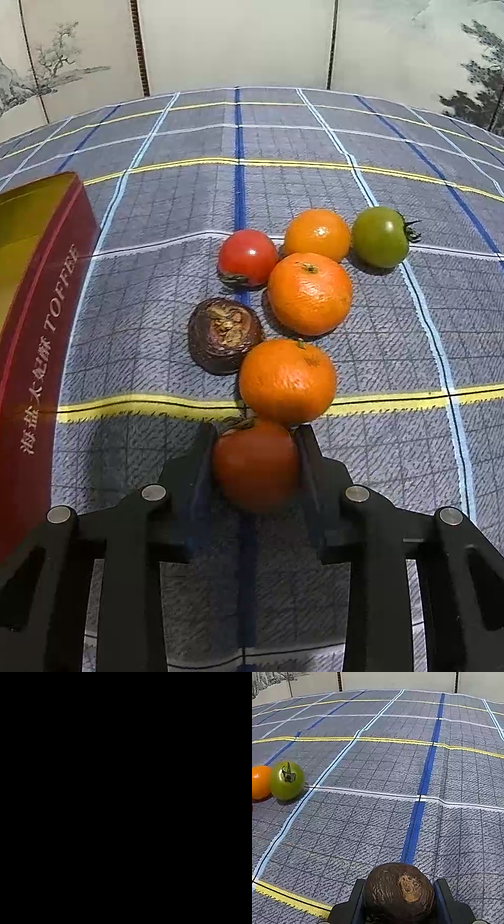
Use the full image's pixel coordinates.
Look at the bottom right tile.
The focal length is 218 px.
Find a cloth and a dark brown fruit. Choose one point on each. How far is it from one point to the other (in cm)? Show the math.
Cloth: pixel (472, 802), depth ≈ 17.7 cm
Dark brown fruit: pixel (400, 898), depth ≈ 9.5 cm
Gap across the image ≈ 8.2 cm
Depth gap = 17.7 - 9.5 = 8.2 cm
Straight-line distance = sqrt(gap across the image^2 + depth gap^2) = sqrt(8.2^2 + 8.2^2) = 11.6 cm
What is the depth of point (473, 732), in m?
0.28
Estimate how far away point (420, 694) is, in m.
0.44
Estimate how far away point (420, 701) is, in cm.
40.2
